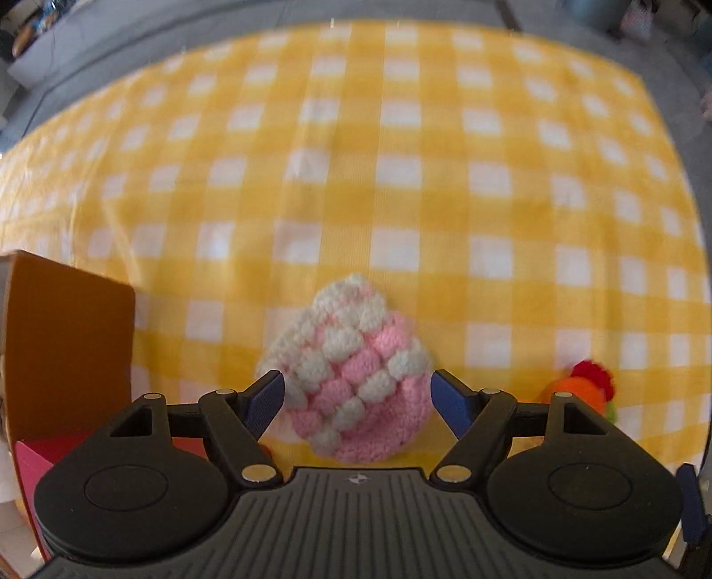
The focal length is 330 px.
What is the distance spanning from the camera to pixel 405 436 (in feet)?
0.52

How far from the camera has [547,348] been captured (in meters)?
0.18

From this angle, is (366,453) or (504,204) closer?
(366,453)

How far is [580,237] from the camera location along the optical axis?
186 mm

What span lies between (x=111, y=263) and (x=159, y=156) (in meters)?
0.09

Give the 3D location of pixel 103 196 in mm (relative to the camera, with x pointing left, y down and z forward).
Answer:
(222, -88, 218)

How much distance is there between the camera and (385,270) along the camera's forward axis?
7.55 inches

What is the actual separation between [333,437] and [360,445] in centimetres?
1.6

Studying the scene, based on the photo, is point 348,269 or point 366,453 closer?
point 366,453

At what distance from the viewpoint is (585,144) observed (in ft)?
0.65

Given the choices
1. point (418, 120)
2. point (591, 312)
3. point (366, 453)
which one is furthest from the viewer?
point (418, 120)

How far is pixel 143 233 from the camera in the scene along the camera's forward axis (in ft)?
0.68

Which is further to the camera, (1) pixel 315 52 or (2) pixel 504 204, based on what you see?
(1) pixel 315 52

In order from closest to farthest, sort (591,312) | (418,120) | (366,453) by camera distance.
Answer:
(366,453), (591,312), (418,120)

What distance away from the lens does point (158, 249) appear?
20.4cm

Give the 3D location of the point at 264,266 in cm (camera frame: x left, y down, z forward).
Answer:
(5.7, -1.9, 19.6)

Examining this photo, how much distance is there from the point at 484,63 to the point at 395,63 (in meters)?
0.08

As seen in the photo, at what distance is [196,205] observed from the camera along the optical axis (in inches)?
8.14

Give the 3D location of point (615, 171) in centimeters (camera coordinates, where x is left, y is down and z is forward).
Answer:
(-20.4, -10.0, 19.1)

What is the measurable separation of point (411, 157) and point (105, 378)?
0.829 feet

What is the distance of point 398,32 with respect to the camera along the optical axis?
225 mm

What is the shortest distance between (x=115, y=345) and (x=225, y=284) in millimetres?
95

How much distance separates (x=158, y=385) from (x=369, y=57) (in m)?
0.29
